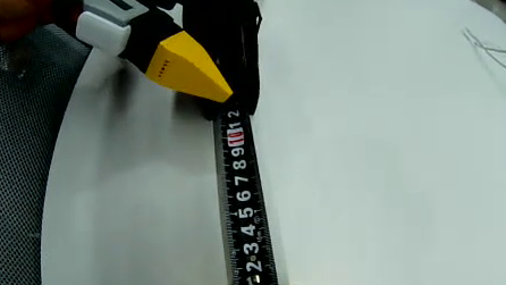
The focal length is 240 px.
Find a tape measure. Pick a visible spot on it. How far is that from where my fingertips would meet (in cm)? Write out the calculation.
Where the fingertips would meet: at (266, 279), depth: about 12.5 cm
Tape measure: at (246, 229), depth: about 11.8 cm
Forward = object depth - fingertip depth = 11.8 - 12.5 = -0.7 cm
Right of the fingertips: about -1.0 cm
Down from the fingertips: about -3.2 cm
Total distance = sqrt(forward^2 + right^2 + down^2) = sqrt((-0.7)^2 + (-1.0)^2 + (-3.2)^2) = 3.4 cm
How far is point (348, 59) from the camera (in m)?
0.191
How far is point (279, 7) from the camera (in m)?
0.230
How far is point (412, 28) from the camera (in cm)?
22.0
